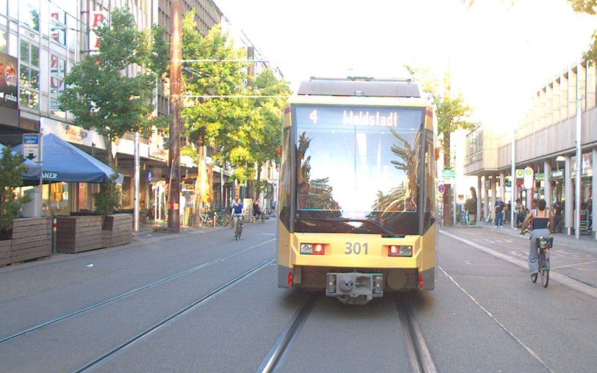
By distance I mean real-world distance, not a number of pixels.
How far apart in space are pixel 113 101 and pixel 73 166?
15.5 ft

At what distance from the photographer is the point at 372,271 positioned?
469 inches

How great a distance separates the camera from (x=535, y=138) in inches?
1867

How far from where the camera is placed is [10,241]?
65.9 ft

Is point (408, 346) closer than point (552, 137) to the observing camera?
Yes

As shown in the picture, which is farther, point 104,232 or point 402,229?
point 104,232

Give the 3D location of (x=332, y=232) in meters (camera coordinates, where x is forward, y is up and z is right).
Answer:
(11.48, -0.60, 0.47)

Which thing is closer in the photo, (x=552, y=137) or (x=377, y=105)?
(x=377, y=105)

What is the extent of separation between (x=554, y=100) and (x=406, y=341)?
35620mm

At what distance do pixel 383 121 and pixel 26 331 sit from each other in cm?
534

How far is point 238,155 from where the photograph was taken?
2325 inches

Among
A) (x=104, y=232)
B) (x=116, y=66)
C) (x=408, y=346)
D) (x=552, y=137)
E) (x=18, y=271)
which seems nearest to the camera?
(x=408, y=346)

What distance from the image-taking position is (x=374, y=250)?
11.2 meters

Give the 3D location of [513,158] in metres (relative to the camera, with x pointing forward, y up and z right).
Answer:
(52.51, 1.67, 13.48)

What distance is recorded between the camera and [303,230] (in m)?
11.6

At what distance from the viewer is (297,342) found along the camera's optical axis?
368 inches

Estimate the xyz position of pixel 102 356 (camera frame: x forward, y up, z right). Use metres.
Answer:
(8.81, -1.64, -1.97)

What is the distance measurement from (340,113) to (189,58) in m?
34.3

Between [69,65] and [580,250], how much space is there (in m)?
23.9

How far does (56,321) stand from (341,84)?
5.01 metres

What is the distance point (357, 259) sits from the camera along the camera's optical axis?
11163mm

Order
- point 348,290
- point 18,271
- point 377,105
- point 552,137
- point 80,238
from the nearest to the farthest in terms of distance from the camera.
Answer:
point 348,290 < point 377,105 < point 18,271 < point 80,238 < point 552,137

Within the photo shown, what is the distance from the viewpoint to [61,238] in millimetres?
24522
